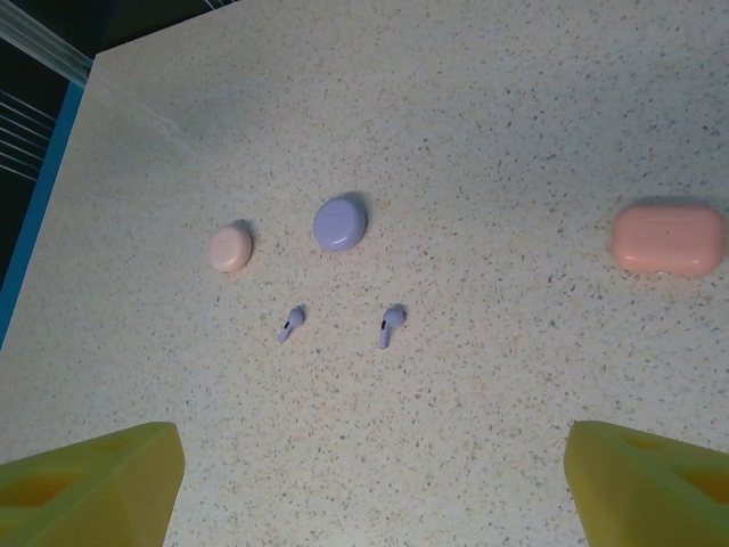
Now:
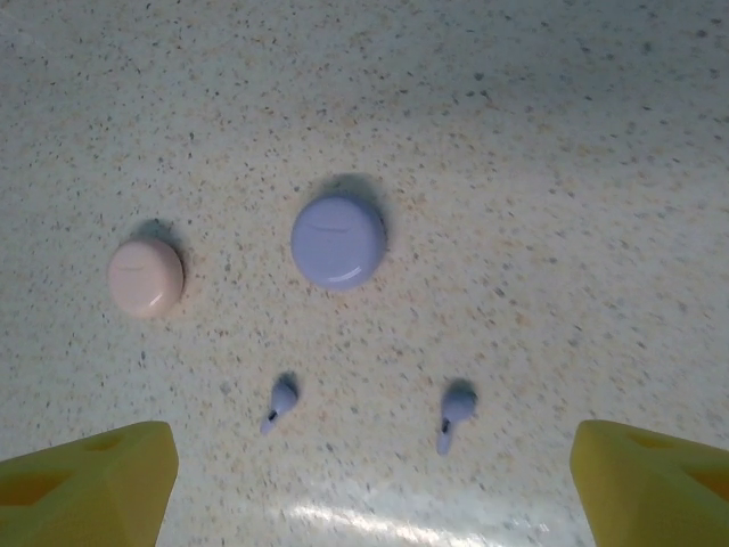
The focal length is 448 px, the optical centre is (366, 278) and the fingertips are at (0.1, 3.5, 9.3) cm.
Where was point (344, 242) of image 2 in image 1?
[340, 221]
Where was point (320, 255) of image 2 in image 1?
[326, 229]
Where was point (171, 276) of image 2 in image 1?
[244, 248]
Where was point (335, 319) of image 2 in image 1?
[333, 272]
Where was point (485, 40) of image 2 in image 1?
[430, 122]
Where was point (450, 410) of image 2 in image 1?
[387, 316]
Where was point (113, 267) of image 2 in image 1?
[213, 240]
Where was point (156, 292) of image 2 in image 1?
[234, 255]
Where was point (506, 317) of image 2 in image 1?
[427, 266]
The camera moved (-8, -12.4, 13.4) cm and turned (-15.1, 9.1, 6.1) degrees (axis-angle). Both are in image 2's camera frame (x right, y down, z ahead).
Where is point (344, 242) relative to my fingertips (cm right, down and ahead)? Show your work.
Same point in image 1: (340, 221)
Lens distortion: small
Corrected for the turn = (340, 221) rotated by (15.1, -9.1, -6.1) degrees = (249, 98)
Disparity in y = 98 − 242 = -144 px
Pixels from centre = 98 − 278 = -180 px
Depth = (focal length × move down − pixels from centre × move ahead) / disparity = (448 × (-12.4) − (-180) × 13.4) / (-144) = (-5555.2 − (-2412)) / (-144) = -3143.2 / (-144) = 21.8 cm
Right of the camera = (x − centre x) × depth / focal length = (344 − 366) × 21.8 / 448 = -1.1 cm
Down from the camera = (y − centre y) × depth / focal length = (242 − 278) × 21.8 / 448 = -1.8 cm
From the fingertips = (right, down, depth) − fingertips = (-1.1, -1.8, 21.8) − (0.1, 3.5, 9.3) = (-1.2, -5.3, 12.5) cm
Would the fingertips close on that exact spot? no
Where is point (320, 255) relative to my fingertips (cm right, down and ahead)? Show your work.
Same point in image 1: (326, 229)
Lens distortion: small
Corrected for the turn = (326, 229) rotated by (15.1, -9.1, -6.1) degrees = (235, 109)
Disparity in y = 109 − 255 = -146 px
Pixels from centre = 109 − 278 = -169 px
Depth = (focal length × move down − pixels from centre × move ahead) / disparity = (448 × (-12.4) − (-169) × 13.4) / (-146) = (-5555.2 − (-2264.6)) / (-146) = -3290.6 / (-146) = 22.5 cm
Right of the camera = (x − centre x) × depth / focal length = (320 − 366) × 22.5 / 448 = -2.3 cm
Down from the camera = (y − centre y) × depth / focal length = (255 − 278) × 22.5 / 448 = -1.2 cm
From the fingertips = (right, down, depth) − fingertips = (-2.3, -1.2, 22.5) − (0.1, 3.5, 9.3) = (-2.4, -4.7, 13.2) cm
Would the fingertips close on that exact spot? no
